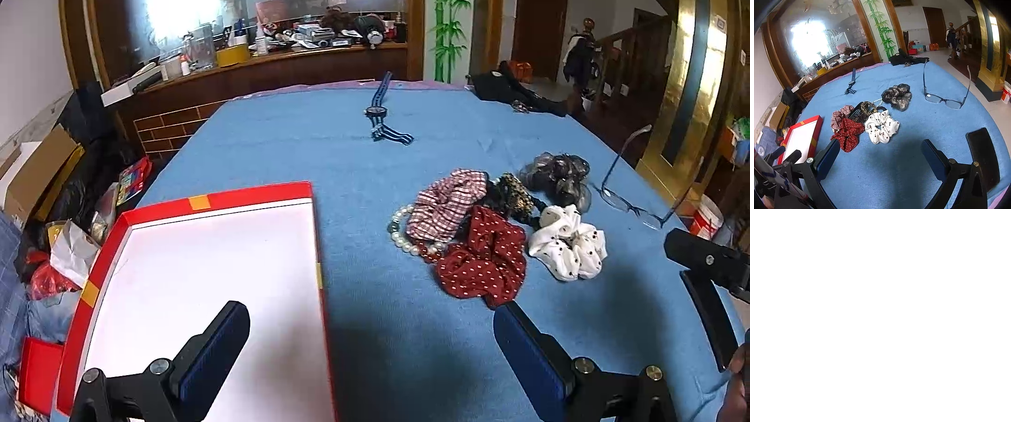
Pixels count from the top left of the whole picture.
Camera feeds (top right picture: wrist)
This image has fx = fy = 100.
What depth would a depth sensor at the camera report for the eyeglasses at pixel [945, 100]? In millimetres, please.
roughly 269 millimetres
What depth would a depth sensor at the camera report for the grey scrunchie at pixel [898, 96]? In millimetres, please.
roughly 288 millimetres
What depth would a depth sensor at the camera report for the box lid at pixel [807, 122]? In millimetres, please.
roughly 376 millimetres
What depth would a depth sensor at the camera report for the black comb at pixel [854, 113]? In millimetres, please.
roughly 294 millimetres
